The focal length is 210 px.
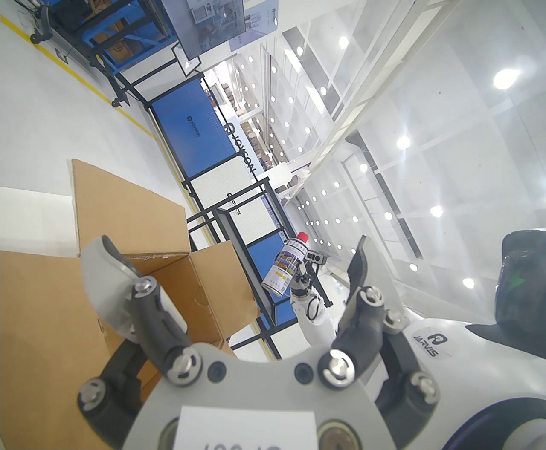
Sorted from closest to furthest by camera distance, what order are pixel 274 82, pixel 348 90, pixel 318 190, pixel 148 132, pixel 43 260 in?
pixel 43 260 → pixel 148 132 → pixel 348 90 → pixel 274 82 → pixel 318 190

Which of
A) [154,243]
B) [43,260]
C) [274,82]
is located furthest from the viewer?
[274,82]

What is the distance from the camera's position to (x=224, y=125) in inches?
139.97

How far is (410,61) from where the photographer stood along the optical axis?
12.695ft

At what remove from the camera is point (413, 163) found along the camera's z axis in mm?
4710

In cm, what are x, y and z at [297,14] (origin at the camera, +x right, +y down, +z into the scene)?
(58.8, -340.3, 302.3)

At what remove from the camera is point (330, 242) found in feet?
23.872

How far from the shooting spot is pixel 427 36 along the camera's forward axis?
11.020 ft

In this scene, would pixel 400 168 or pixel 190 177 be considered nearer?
pixel 190 177

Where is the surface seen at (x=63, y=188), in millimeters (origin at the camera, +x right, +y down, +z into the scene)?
(-1217, -248, 1193)

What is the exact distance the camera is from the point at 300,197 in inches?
287.81

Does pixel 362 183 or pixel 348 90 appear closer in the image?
pixel 348 90

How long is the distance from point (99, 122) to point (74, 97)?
0.847 feet

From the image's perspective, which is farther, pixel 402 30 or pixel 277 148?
pixel 277 148

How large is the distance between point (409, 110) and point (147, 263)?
19.714 feet

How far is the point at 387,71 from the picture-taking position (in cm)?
415.9

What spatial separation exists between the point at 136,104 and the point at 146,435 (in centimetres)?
386.5

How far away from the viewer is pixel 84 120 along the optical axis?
5.339 feet

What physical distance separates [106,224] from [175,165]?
3.485 metres

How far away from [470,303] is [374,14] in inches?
265.30

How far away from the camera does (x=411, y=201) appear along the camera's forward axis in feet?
17.111

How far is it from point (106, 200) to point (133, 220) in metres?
0.054

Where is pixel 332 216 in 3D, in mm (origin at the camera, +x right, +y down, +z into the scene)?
(2529, -435, 7168)
